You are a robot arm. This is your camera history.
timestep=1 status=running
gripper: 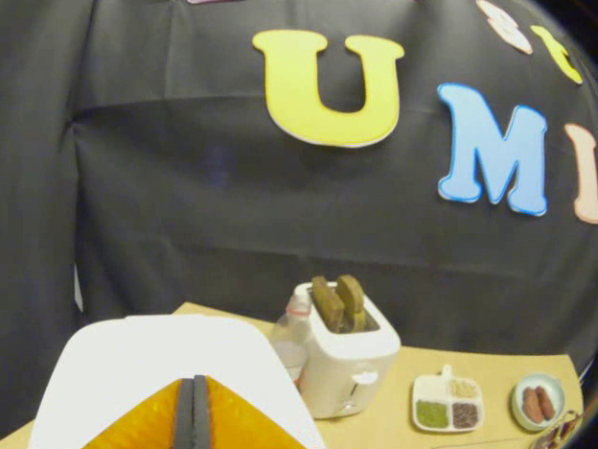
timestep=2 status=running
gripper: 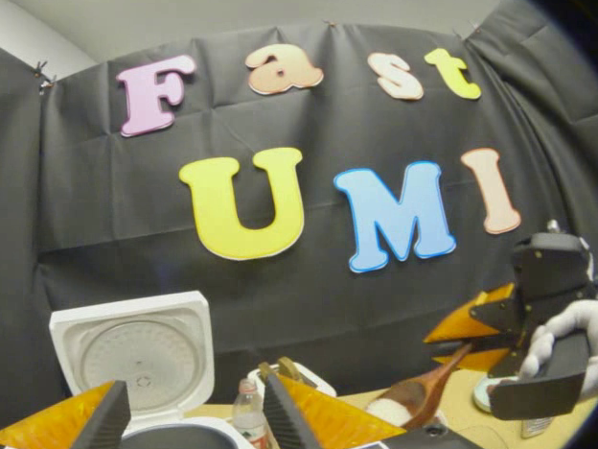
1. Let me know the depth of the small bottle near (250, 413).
It's roughly 0.480 m from the lens.
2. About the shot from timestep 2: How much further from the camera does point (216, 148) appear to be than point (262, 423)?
Close to 0.409 m.
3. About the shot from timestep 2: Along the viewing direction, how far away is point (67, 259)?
Roughly 0.764 m from the viewpoint.
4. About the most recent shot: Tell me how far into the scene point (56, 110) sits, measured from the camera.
0.839 m.
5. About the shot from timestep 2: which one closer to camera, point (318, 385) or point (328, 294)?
Point (318, 385) is in front.
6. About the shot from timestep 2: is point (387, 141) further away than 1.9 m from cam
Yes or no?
no
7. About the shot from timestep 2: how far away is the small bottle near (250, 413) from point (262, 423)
Somewhere around 0.037 m.
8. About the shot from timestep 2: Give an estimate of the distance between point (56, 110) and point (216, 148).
Roughly 0.705 m in a straight line.
